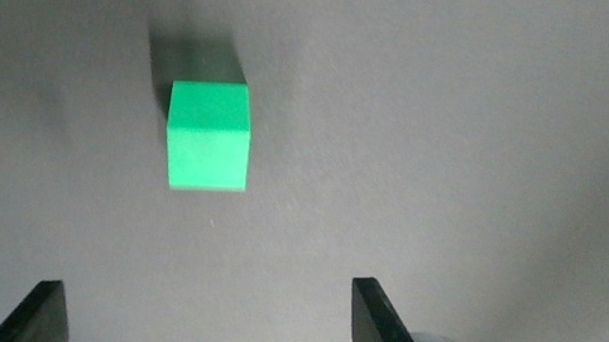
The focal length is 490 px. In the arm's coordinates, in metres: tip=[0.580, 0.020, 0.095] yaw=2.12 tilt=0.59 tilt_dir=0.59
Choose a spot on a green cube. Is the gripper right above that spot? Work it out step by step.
Green cube: at (207, 117)
Where the gripper would land: (212, 174)
Offset right in the image ≈ 0.000 m
Offset up in the image ≈ 0.025 m
Image right, in the arm's axes = (cos(yaw), sin(yaw)) = (cos(2.12), sin(2.12)) = (-0.522, 0.853)
Image up, in the arm's axes = (-sin(yaw), cos(yaw)) = (-0.853, -0.522)
Move = offset right × image right + offset up × image up = 0.000 × (-0.522, 0.853) + 0.025 × (-0.853, -0.522) = (-0.021, -0.013) m
Goal = tip + move = (0.580, 0.020) + (-0.021, -0.013) = (0.559, 0.007) m
Distance to move = √((-0.021)² + (-0.013)²) = 0.025 m
Lined up (within 0.02 m)? 0.025 ≥ 0.02, so no
